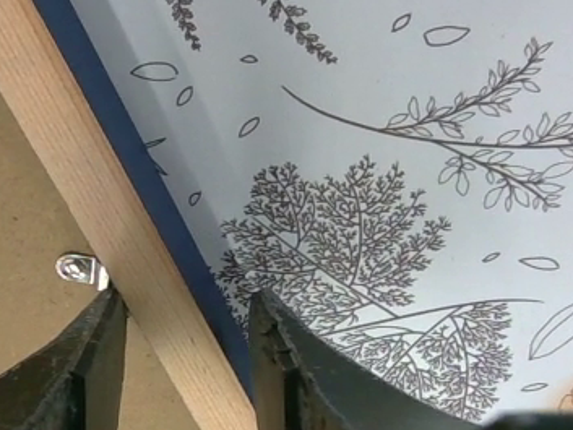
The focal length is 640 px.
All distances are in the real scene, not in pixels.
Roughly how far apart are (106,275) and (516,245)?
9.7 centimetres

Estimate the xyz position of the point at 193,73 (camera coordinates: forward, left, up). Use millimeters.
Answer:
(136, 20, 30)

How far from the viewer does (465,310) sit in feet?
0.535

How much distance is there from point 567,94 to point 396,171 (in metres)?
0.037

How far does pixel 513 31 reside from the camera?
0.135 meters

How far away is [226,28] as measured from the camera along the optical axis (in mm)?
132

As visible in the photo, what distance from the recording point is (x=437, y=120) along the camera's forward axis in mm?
142

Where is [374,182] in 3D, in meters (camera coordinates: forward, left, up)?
(0.148, -0.019, 0.007)

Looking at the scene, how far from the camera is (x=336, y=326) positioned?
16.4 centimetres

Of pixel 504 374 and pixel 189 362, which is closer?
pixel 189 362

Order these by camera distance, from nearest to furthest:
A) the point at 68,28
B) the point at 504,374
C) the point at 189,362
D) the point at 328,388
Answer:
the point at 328,388 → the point at 68,28 → the point at 189,362 → the point at 504,374

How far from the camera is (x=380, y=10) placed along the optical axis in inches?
5.19

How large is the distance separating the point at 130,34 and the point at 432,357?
0.109 m

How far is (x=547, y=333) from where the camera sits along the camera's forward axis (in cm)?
16.6

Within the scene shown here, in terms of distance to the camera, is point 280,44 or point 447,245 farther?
point 447,245

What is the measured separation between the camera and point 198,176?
0.146 meters

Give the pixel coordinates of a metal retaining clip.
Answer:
(83, 270)

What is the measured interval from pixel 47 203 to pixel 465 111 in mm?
95
